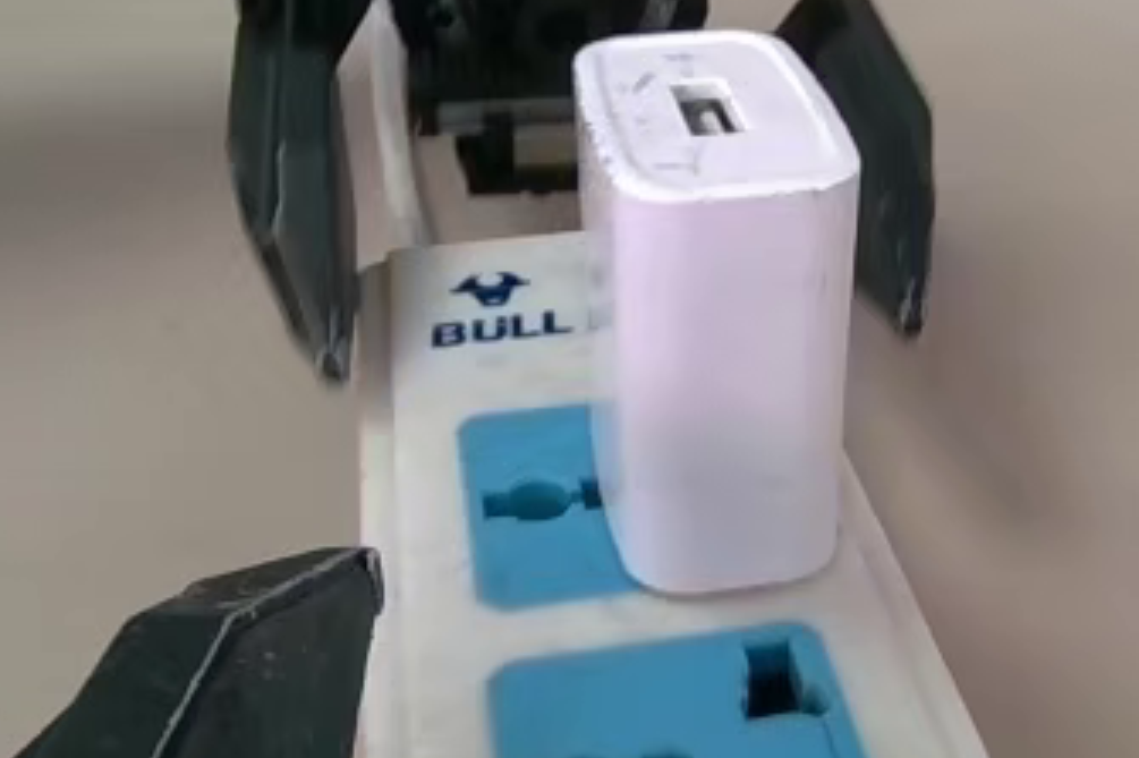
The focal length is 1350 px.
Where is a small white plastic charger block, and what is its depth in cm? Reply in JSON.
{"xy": [719, 164], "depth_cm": 12.8}
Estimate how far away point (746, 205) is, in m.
0.12
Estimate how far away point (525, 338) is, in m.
0.18
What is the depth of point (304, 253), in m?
0.19
